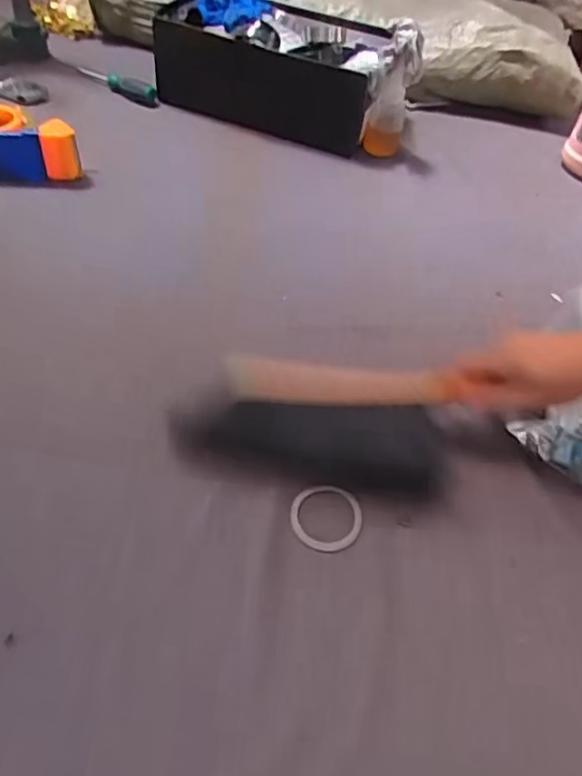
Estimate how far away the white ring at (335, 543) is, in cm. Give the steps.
Edge pixels: (290, 519), (362, 519)
Actual size across the view ≈ 5.8 cm
Apparent size = 362 − 290 = 72 px
Focal length ≈ 610 px
Distance from the camera = focal length × actual size ÷ apparent size = 610 × 5.8 ÷ 72 = 49.1 cm
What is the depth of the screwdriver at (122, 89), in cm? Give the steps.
Edge pixels: (76, 69), (158, 99)
Actual size across the view ≈ 14.9 cm
Apparent size = √((158 − 76)² + (99 − 69)²) = 87 px
Distance from the camera = focal length × actual size ÷ apparent size = 610 × 14.9 ÷ 87 = 104.5 cm
